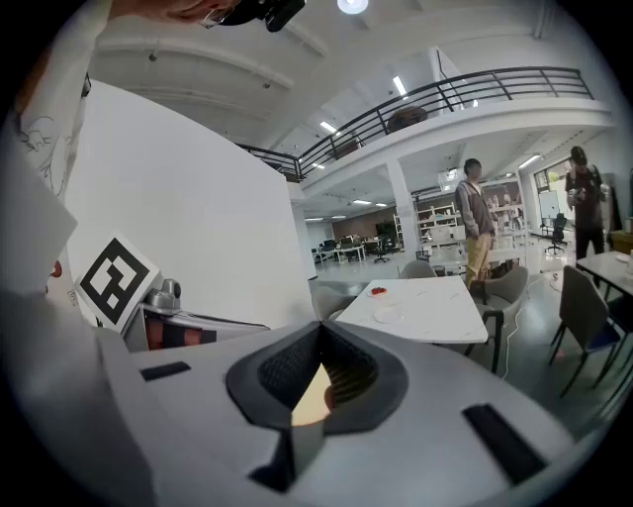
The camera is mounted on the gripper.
> Pixel (264, 127) from pixel (245, 174), distance? Answer in inches. Leave out the unit.
138.2
> What's the depth to pixel (419, 238)? Answer in inches. Leave out the unit.
97.0
> How far away does pixel (245, 174) sit from the point where this was shot? Answer in inches. Leave out the unit.
47.1
> depth check: pixel (309, 152) beyond pixel (308, 331)?
Yep.
> Tell me: pixel (259, 253) or pixel (340, 338), which is nearer the camera?
pixel (340, 338)
> Depth reading at pixel (264, 127)? Answer in inches. Leave out the unit.
130.2
